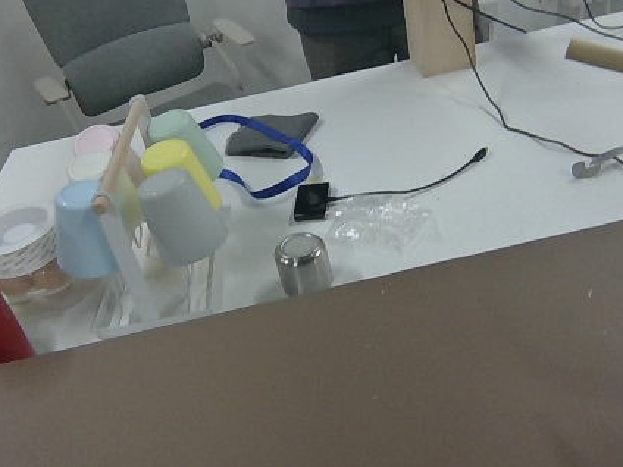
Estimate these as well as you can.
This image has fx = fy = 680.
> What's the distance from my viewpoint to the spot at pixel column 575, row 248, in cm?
52.5 centimeters.
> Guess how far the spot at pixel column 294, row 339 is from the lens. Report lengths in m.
0.510 meters.
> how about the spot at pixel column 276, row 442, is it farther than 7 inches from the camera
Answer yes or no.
Yes.
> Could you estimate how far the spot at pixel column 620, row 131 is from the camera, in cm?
80.4 centimeters.
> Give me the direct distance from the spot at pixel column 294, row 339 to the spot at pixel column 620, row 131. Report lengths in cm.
52.2 centimeters.
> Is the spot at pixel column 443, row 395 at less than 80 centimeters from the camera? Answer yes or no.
Yes.
